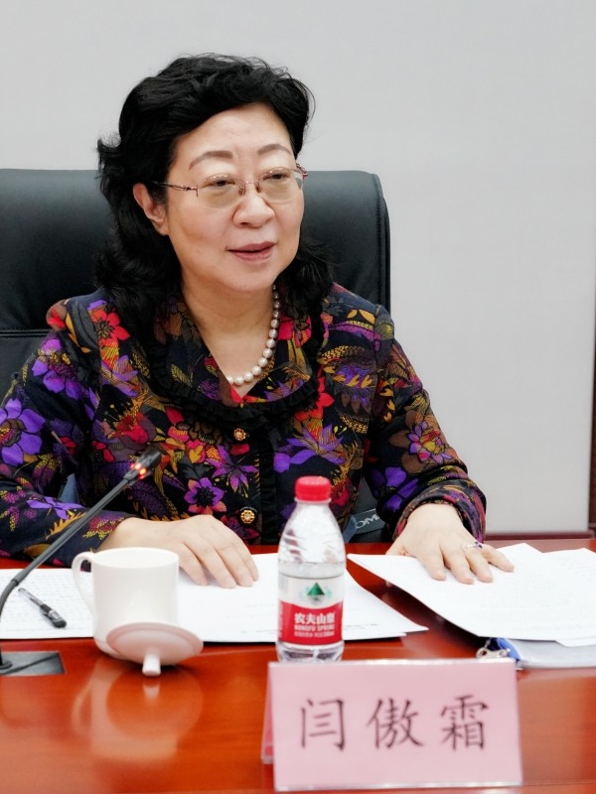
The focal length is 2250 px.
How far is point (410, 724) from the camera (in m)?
1.734
